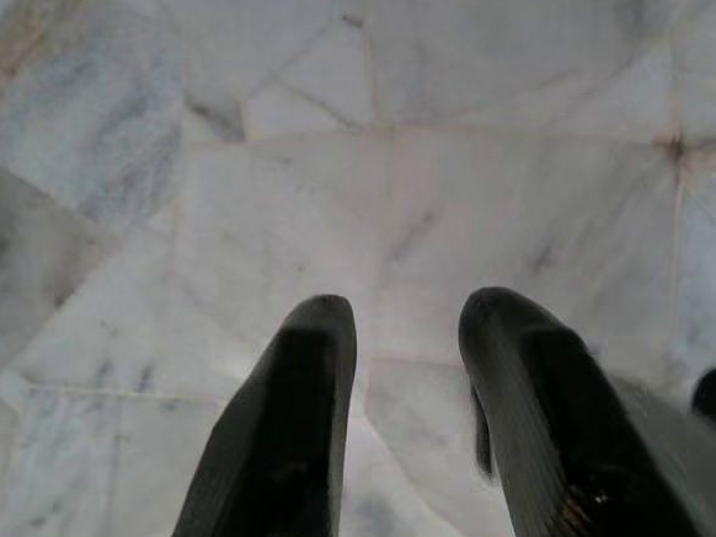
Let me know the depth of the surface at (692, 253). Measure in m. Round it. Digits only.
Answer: 0.62
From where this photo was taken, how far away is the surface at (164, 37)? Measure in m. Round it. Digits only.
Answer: 0.82
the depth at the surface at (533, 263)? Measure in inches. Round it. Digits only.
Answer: 26
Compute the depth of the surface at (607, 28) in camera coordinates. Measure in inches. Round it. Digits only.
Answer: 26
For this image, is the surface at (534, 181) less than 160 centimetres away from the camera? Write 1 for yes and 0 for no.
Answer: 1
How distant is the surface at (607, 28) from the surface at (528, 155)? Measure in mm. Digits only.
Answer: 192
